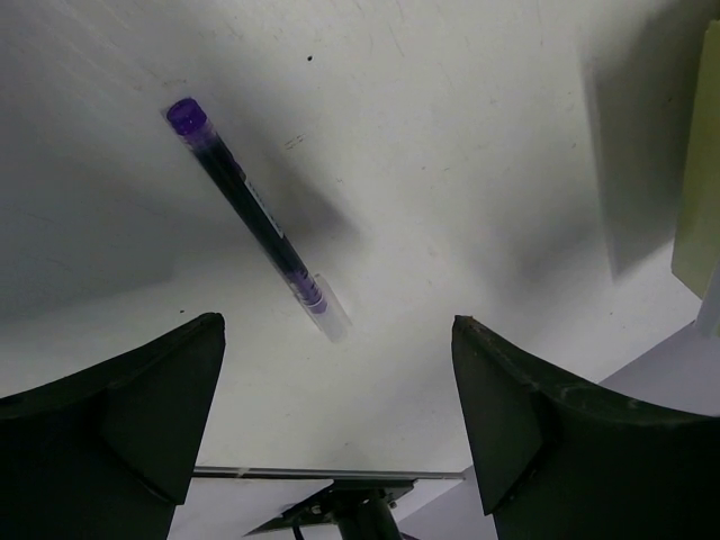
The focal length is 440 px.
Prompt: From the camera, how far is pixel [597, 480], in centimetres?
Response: around 6.1 cm

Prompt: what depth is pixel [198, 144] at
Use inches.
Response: around 5.0 in

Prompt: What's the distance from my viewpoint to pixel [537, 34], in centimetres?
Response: around 15.1 cm

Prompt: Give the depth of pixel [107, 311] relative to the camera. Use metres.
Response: around 0.162 m

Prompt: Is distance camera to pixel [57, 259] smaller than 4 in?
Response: no

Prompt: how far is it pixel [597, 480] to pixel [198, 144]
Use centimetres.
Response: around 12.2 cm

